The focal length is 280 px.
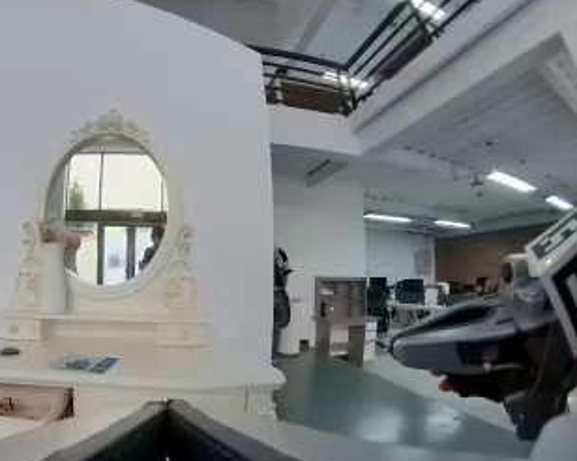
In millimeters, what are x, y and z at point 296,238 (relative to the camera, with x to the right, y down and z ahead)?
(127, 123, 4412)

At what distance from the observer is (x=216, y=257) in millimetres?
1020

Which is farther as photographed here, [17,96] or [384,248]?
[384,248]

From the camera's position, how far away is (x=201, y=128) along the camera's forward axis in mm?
1083

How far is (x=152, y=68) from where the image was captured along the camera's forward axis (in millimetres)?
1031

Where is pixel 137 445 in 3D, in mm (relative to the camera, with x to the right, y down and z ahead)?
(-43, 70, 66)

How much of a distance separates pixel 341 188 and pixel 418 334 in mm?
4877

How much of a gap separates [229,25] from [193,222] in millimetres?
3390

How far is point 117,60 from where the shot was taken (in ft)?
3.169

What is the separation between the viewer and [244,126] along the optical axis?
3.894 ft

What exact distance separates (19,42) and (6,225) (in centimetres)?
91.0

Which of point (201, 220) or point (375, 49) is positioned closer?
point (201, 220)

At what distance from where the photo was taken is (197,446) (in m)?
0.074

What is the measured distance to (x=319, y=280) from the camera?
4388mm

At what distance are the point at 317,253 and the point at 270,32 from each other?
314.3 centimetres

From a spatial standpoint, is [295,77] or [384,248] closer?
[295,77]

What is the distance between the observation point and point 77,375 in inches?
16.79
